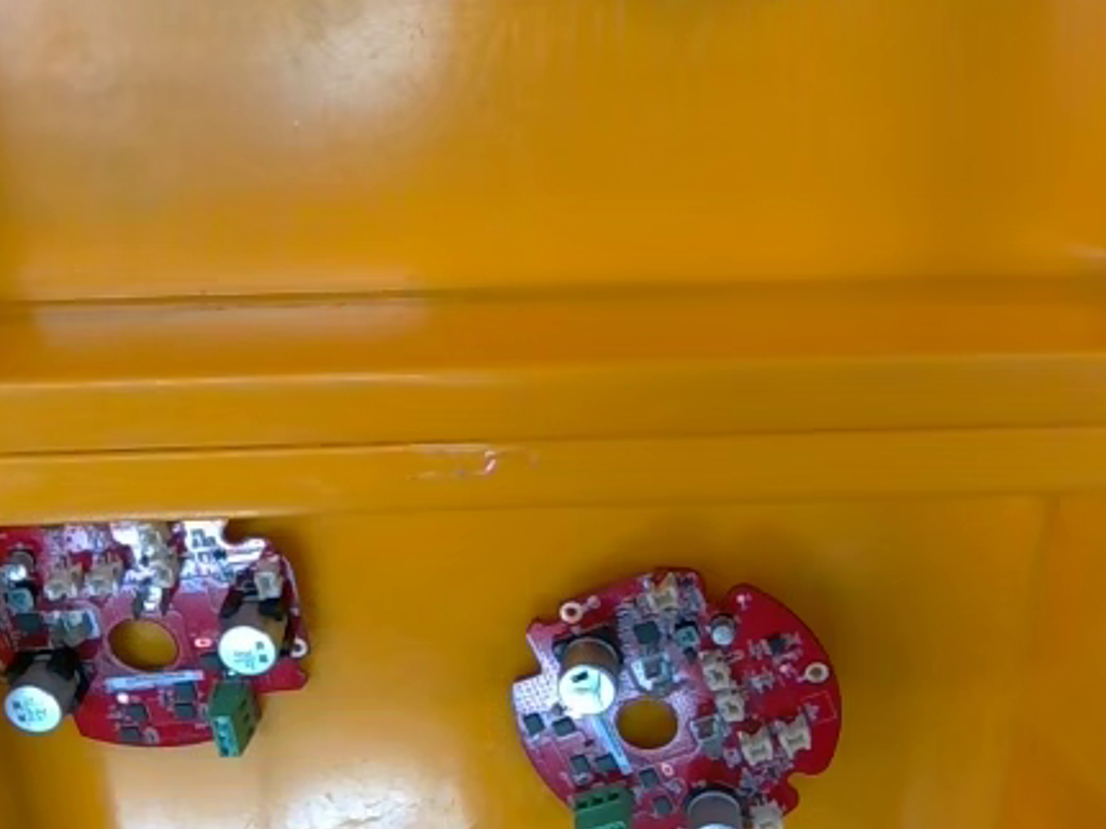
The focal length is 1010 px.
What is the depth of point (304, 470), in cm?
20.4
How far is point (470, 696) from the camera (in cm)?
29.4
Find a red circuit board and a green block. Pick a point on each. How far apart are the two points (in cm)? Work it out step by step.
Red circuit board: at (745, 696), depth ~ 28.1 cm
Green block: at (591, 814), depth ~ 29.5 cm
Difference in the image plane ~ 5.6 cm
Depth difference = 29.5 - 28.1 = 1.4 cm
Distance = sqrt(difference in the image plane**2 + depth difference**2) = sqrt(5.6**2 + 1.4**2) = 5.8 cm
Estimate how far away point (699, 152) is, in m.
0.245
